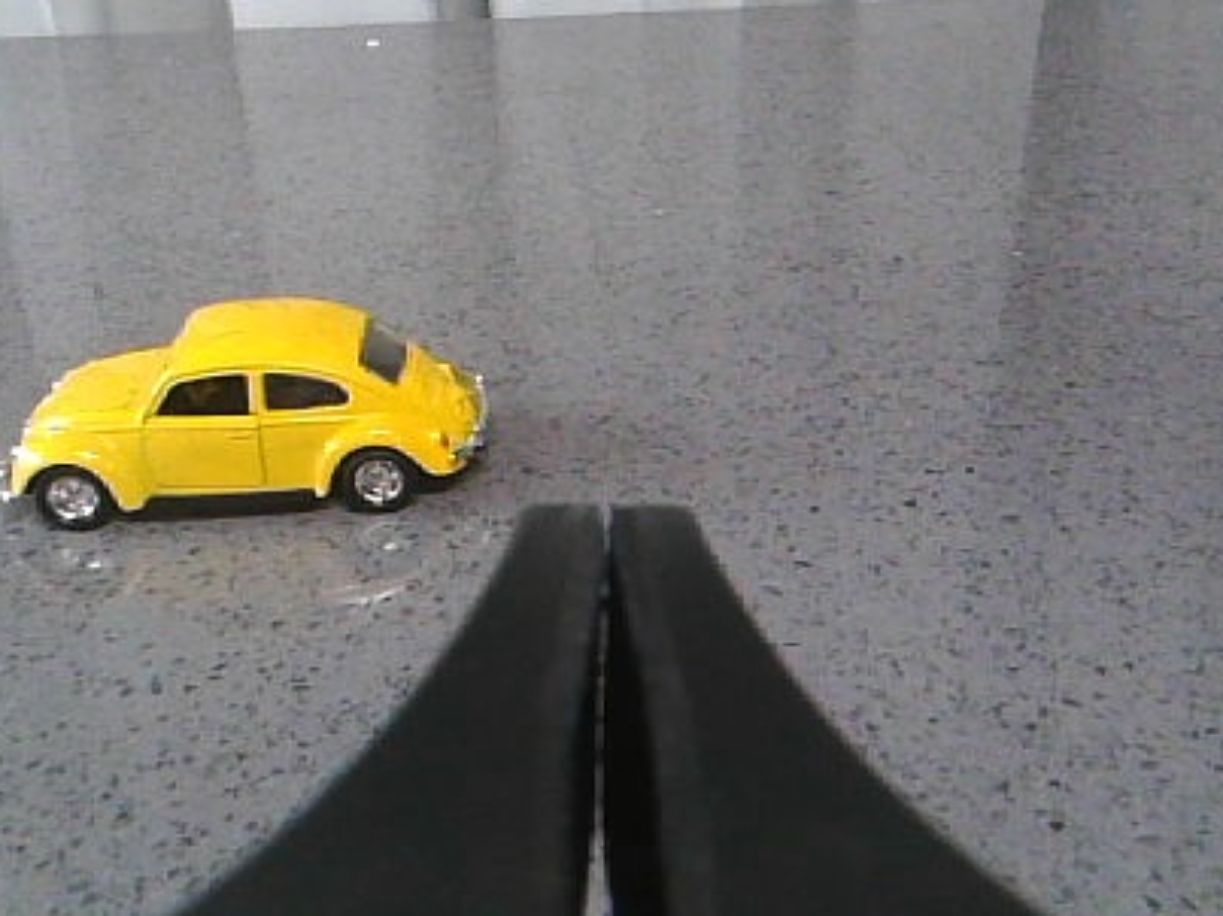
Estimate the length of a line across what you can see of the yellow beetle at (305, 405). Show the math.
Real size: about 10.4 cm
Endpoints: (28, 423), (483, 395)
Size in pixels = sqrt((483 - 28)^2 + (423 - 395)^2) = 456 px
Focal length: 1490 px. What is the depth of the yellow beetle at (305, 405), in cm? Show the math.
Depth = focal length * real size / size in pixels = 1490 * 10.4 / 456 = 34.0 cm
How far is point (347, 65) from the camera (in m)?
0.678
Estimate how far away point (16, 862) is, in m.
0.251
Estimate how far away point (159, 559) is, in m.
0.331
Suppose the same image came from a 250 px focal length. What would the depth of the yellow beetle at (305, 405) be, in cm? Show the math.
Depth = focal length * real size / size in pixels = 250 * 10.4 / 456 = 5.7 cm
